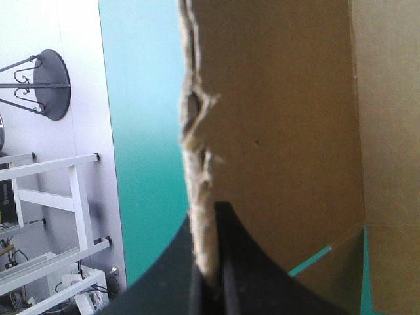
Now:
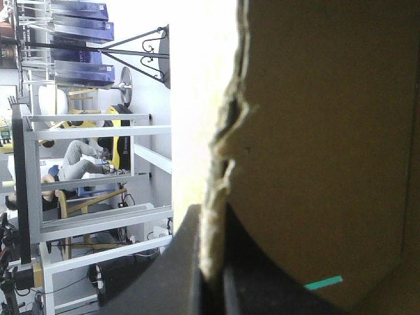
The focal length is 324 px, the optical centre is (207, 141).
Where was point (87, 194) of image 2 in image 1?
out of view
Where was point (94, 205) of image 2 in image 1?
out of view
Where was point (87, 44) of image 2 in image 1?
out of view
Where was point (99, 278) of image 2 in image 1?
out of view
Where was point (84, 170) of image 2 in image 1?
out of view
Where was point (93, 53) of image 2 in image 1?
out of view
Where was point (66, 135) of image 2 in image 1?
out of view
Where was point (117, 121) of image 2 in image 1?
out of view
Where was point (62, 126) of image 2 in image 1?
out of view
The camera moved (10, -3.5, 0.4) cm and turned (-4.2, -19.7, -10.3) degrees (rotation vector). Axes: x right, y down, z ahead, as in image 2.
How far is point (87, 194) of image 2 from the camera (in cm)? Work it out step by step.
Same point in image 1: out of view, so can't triangulate
Estimated depth ~ 347.1 cm
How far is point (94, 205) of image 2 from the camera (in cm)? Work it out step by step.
Same point in image 1: out of view, so can't triangulate
Estimated depth ~ 343.7 cm
